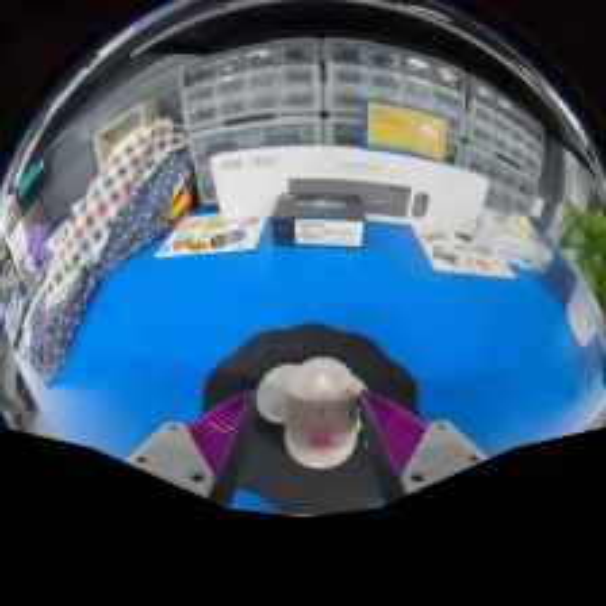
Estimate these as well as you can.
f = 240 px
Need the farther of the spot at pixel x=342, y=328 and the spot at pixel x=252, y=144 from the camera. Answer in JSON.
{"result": "spot at pixel x=252, y=144"}
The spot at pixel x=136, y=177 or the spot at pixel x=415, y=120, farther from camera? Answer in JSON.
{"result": "spot at pixel x=136, y=177"}
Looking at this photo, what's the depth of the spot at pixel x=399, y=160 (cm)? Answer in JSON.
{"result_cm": 32.8}
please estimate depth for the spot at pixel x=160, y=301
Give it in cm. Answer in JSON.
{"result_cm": 31.0}
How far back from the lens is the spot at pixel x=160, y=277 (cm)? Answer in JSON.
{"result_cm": 34.8}
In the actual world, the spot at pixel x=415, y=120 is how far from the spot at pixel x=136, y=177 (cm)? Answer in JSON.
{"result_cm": 54.8}
